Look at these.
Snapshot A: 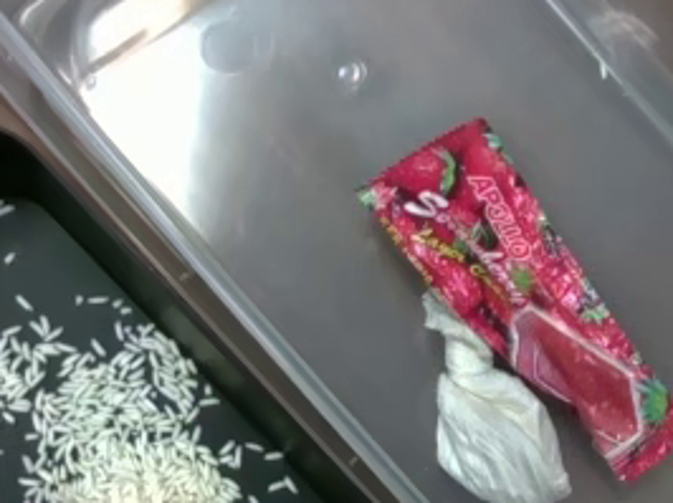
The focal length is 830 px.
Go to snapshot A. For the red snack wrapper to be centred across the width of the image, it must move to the left.
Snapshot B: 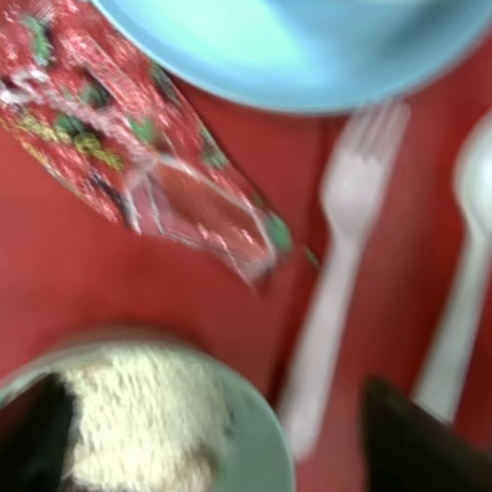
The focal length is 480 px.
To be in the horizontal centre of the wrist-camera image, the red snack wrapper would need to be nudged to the right.
